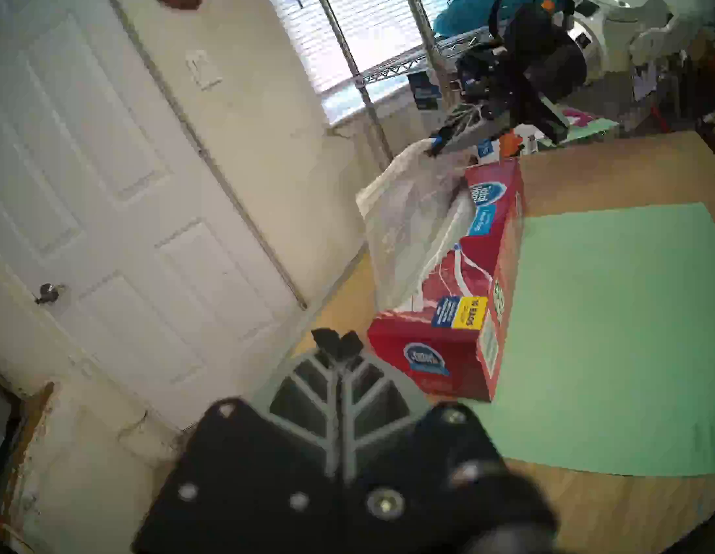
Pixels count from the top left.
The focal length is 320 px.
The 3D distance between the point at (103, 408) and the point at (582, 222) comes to 1629 millimeters.
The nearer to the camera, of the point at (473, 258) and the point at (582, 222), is the point at (473, 258).
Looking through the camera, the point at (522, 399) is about 207 millimeters away.
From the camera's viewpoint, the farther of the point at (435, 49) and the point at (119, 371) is the point at (119, 371).
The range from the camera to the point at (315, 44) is 987 millimeters.
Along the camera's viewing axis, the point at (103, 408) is 1128 millimeters out.
